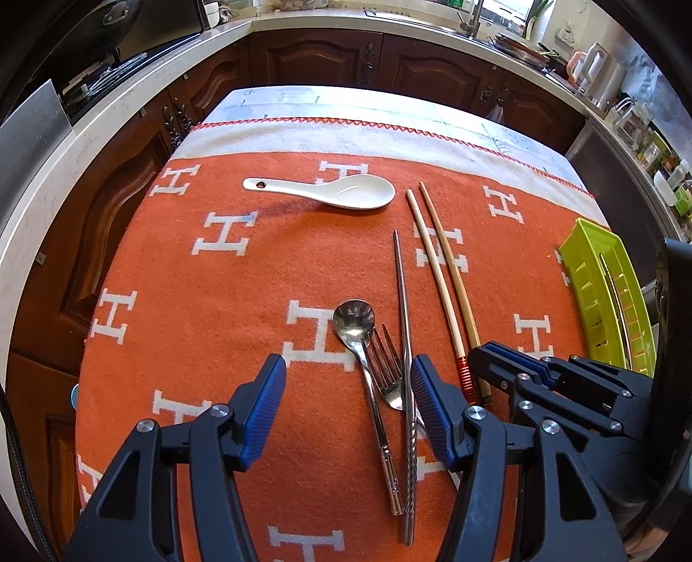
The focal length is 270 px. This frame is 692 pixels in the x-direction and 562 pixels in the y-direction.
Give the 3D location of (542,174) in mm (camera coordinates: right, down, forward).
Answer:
(301, -182, 291)

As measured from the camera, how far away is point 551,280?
205mm

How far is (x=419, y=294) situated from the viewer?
7.29 inches

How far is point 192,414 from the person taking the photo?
13.6 centimetres

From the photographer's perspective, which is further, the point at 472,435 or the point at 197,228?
the point at 197,228

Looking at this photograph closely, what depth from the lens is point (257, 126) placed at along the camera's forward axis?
0.858ft

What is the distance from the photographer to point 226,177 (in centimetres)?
22.0

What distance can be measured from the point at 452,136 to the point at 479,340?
0.927 ft

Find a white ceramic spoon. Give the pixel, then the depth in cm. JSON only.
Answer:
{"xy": [328, 192], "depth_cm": 20.7}

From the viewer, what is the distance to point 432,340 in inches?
6.75

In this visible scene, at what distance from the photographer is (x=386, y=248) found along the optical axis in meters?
0.199

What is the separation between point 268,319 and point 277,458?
8.8cm

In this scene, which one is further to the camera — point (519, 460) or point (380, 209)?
point (380, 209)

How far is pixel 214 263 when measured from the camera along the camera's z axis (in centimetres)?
18.1

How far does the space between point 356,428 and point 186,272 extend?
163mm

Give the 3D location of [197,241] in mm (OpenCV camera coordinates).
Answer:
(-118, -41, 187)

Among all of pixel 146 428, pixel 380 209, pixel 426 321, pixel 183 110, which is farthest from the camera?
pixel 183 110

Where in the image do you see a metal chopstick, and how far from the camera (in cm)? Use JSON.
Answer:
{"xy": [402, 302], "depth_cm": 17.9}

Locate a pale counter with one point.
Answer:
(129, 100)

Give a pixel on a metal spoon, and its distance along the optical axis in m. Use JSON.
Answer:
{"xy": [353, 320], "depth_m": 0.165}

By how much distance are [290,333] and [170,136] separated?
15.83 inches

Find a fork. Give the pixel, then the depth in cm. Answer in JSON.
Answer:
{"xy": [386, 371], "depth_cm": 15.9}
